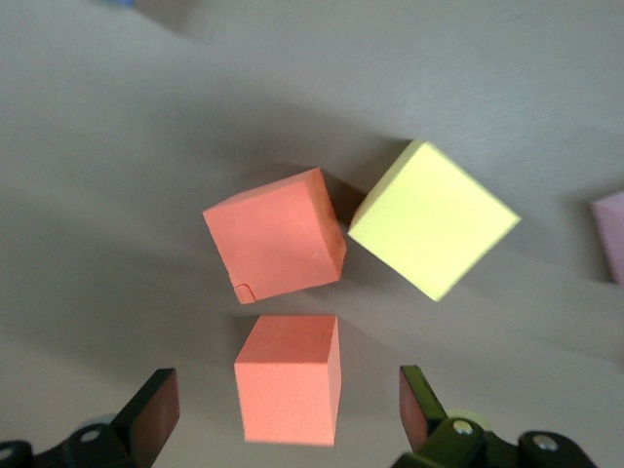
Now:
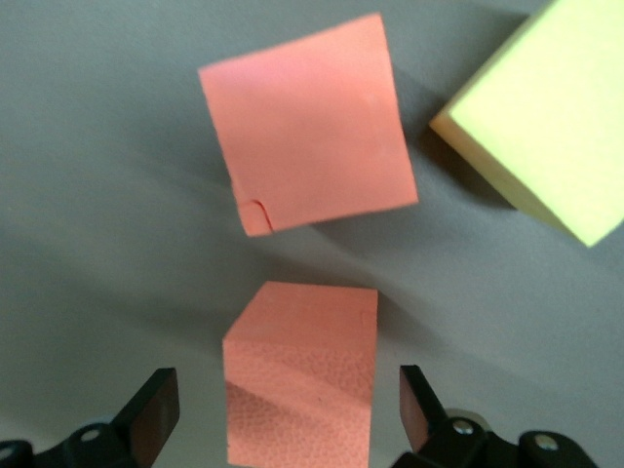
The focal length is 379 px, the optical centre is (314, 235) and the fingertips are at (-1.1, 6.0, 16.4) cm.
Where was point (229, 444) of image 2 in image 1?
[245, 427]
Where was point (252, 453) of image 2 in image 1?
[259, 432]
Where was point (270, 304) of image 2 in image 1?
[263, 334]
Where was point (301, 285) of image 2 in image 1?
[283, 316]
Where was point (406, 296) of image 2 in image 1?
[353, 316]
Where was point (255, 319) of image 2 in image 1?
[254, 346]
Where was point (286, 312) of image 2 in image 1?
[273, 339]
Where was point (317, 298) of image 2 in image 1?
[292, 327]
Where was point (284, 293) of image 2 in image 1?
[272, 325]
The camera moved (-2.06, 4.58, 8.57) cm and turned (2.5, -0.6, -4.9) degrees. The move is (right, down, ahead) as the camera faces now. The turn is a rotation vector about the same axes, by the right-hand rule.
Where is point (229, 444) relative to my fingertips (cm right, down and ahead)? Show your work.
Same point in image 1: (245, 427)
Lens distortion: small
Without the rotation = (245, 427) rotated by (-2.5, 0.6, 4.9) degrees = (230, 441)
Parallax in y = 441 - 444 = -3 px, too small to triangulate
Depth ≈ 14.6 cm
Right of the camera = (x - centre x) · depth / focal length = (229 - 314) · 14.6 / 379 = -3.3 cm
Down from the camera = (y - centre y) · depth / focal length = (444 - 235) · 14.6 / 379 = 8.1 cm
Offset = (right, down, depth) - fingertips = (-3.3, 8.1, 14.6) - (-1.1, 6.0, 16.4) = (-2.2, 2.1, -1.8) cm
Between the fingers? no
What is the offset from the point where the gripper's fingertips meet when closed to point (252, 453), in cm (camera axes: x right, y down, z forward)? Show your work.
Same point in image 1: (259, 432)
Lens distortion: small
Without the rotation = (259, 432) rotated by (-2.5, 0.6, 4.9) degrees = (244, 448)
Parallax in x = 244 - 252 = -8 px, too small to triangulate
Depth ≈ 14.5 cm
Right of the camera ≈ -2.4 cm
Down from the camera ≈ 8.5 cm
Offset = (right, down, depth) - fingertips = (-2.4, 8.5, 14.5) - (-1.1, 6.0, 16.4) = (-1.3, 2.5, -1.9) cm
Between the fingers? no
